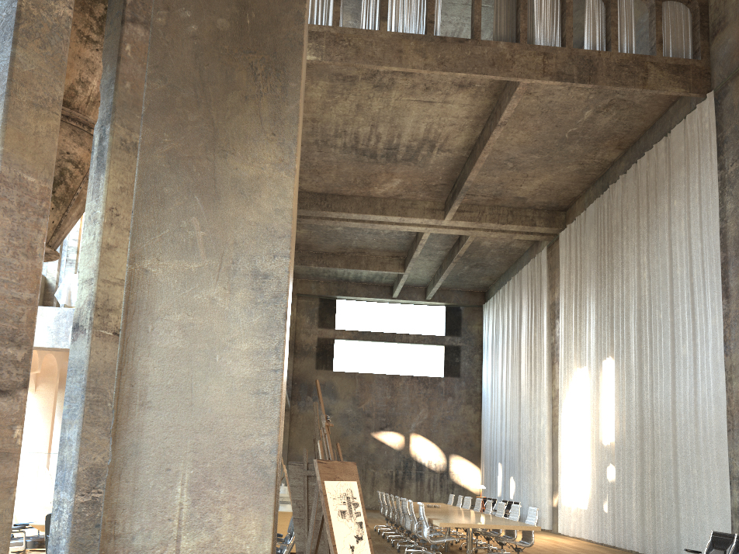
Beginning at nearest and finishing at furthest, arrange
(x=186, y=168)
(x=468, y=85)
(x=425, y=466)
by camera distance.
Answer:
(x=186, y=168)
(x=468, y=85)
(x=425, y=466)

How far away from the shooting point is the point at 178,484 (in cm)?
425

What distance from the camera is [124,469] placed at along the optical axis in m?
4.24

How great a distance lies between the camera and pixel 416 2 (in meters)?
13.9

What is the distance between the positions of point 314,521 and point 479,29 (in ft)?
33.8

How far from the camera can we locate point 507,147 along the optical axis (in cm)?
1702

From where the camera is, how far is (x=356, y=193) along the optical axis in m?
20.0

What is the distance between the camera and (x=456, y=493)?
2723 cm

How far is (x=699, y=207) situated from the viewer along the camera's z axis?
1308 cm

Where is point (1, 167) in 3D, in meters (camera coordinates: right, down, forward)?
(-2.08, -0.61, 3.95)

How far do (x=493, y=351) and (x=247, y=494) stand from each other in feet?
75.9

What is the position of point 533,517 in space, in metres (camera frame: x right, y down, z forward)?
(2.72, 3.96, 10.90)

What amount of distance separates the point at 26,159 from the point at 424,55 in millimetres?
10154

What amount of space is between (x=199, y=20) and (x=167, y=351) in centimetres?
241

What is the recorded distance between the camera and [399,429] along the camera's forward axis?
27750mm

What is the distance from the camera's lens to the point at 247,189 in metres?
4.85

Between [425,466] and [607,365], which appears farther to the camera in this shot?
[425,466]

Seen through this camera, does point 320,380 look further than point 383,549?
Yes

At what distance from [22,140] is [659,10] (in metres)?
13.1

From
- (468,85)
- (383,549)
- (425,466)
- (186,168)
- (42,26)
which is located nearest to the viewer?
(42,26)

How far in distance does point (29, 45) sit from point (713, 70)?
42.1ft

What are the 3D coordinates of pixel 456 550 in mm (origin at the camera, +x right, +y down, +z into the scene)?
(1753, 5492, 13186)

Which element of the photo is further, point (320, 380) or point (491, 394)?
point (320, 380)
